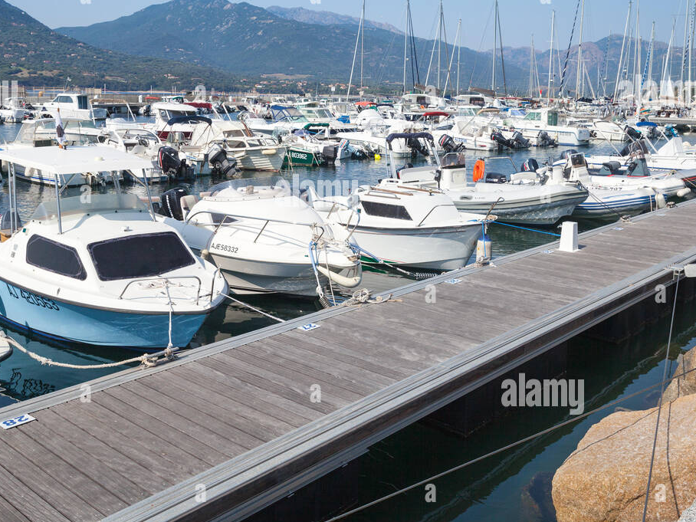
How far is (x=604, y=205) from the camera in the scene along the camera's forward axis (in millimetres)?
25010

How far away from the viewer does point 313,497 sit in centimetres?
751

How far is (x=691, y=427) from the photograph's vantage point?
787 centimetres

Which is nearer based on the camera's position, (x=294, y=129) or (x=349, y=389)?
(x=349, y=389)

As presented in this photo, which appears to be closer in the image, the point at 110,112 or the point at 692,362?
the point at 692,362

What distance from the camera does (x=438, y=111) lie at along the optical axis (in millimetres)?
59319

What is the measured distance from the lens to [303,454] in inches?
260

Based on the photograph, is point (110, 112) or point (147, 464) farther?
point (110, 112)

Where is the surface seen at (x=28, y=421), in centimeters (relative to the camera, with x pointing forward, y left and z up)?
(713, 327, -165)

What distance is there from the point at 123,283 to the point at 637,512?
7774 millimetres

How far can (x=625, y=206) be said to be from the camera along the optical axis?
25140 millimetres

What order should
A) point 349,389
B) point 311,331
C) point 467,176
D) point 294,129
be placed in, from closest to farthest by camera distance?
1. point 349,389
2. point 311,331
3. point 467,176
4. point 294,129

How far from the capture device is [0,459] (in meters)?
6.40

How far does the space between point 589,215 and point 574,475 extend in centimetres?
1880

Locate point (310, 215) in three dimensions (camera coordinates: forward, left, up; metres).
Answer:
(15.45, 0.84, 1.00)

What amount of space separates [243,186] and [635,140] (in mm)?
21465

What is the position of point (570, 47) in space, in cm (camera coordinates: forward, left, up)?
(7410, -2341, 2246)

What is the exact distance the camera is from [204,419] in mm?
7256

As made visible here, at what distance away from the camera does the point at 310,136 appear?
44197 mm

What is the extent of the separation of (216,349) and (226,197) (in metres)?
7.39

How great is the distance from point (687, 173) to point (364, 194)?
1825 centimetres

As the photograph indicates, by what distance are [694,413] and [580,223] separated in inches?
686

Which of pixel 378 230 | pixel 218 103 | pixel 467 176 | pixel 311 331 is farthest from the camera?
pixel 218 103
